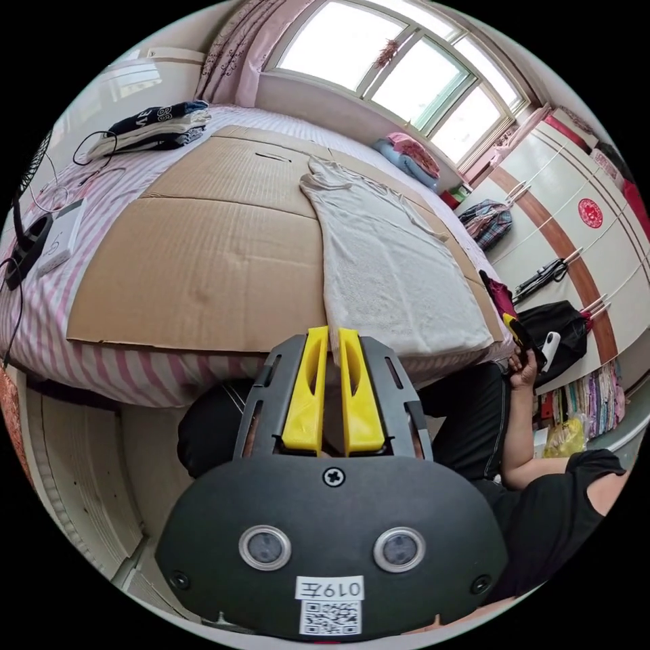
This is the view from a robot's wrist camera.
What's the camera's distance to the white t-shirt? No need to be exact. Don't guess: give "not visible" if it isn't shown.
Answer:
49 cm
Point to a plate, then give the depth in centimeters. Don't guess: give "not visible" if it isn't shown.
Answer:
not visible
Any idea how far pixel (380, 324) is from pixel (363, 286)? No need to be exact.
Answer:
9 cm
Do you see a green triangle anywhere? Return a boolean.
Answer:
false
